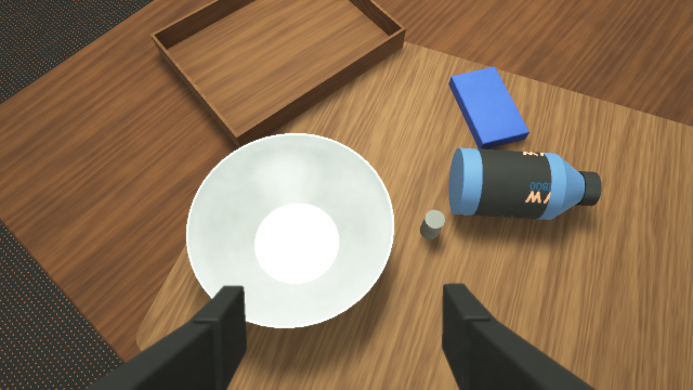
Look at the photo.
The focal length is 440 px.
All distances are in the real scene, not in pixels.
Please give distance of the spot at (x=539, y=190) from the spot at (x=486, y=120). 10.3 cm
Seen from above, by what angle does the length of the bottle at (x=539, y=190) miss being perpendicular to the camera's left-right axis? 87 deg
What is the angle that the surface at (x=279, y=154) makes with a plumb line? 33 deg
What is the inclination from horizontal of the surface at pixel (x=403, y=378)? 0 deg
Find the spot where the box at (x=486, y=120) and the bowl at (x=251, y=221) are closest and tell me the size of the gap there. 12.3 cm
